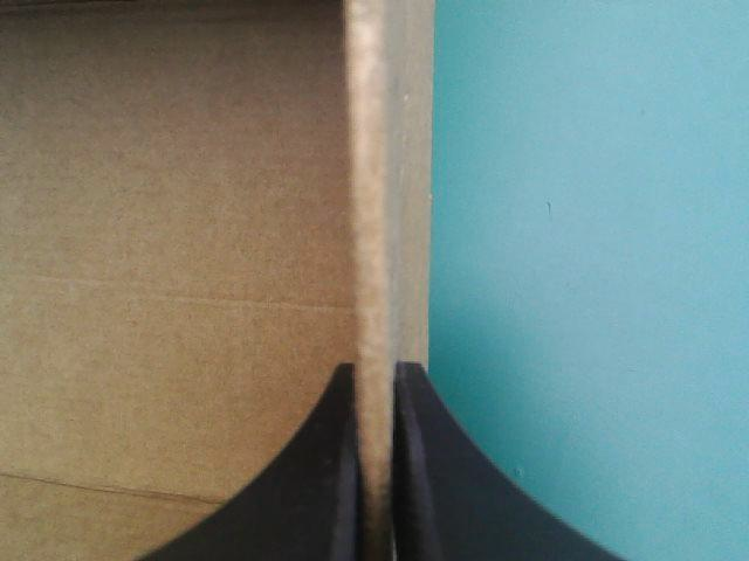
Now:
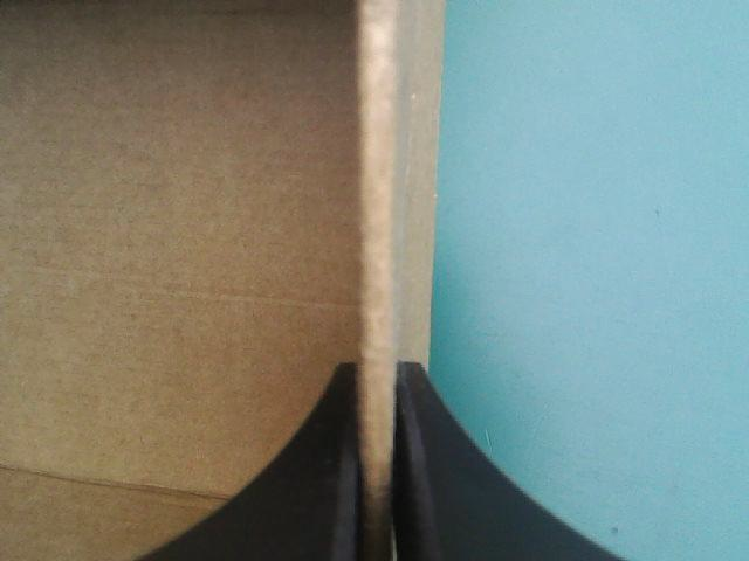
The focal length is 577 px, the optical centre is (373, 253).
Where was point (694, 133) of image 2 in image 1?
[569, 137]
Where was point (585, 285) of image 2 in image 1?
[485, 265]
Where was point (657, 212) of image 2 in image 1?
[540, 202]
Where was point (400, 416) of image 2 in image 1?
on the gripper
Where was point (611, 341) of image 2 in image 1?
[506, 309]
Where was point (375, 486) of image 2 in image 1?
moved
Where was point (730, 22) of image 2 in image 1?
[598, 46]
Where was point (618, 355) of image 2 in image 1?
[511, 320]
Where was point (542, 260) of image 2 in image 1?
[450, 247]
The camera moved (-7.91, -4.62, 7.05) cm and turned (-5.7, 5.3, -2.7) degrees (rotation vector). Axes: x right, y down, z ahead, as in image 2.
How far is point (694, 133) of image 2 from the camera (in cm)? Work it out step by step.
In image 1: (569, 137)
Lens distortion: small
With the camera's turn undone = (569, 137) rotated by (5.7, -5.3, 2.7) degrees = (522, 88)
Parallax in x = 522 - 694 = -172 px
Pixels from centre = 522 - 373 = 149 px
Depth = (focal length * move right - pixels from centre * move ahead) / parallax = (577 * (-7.91) - 149 * 7.05) / (-172) = (-4564.07 - 1050.45) / (-172) = -5614.52 / (-172) = 32.6 cm
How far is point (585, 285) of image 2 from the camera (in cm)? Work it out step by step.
In image 1: (485, 265)
Lens distortion: small
With the camera's turn undone = (485, 265) rotated by (5.7, -5.3, 2.7) degrees = (431, 212)
Parallax in x = 431 - 585 = -154 px
Pixels from centre = 431 - 373 = 58 px
Depth = (focal length * move right - pixels from centre * move ahead) / parallax = (577 * (-7.91) - 58 * 7.05) / (-154) = (-4564.07 - 408.9) / (-154) = -4972.97 / (-154) = 32.3 cm
